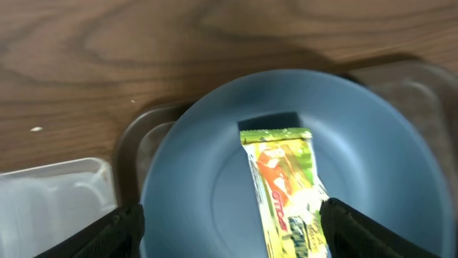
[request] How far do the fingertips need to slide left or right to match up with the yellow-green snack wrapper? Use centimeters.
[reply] 4.7 centimetres to the right
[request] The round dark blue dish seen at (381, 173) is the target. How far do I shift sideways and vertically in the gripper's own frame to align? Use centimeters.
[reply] 11.8 centimetres to the right and 3.7 centimetres down
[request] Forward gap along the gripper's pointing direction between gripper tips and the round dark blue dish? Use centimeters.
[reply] 7.5 centimetres
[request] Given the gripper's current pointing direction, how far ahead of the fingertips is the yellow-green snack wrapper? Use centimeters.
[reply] 6.6 centimetres
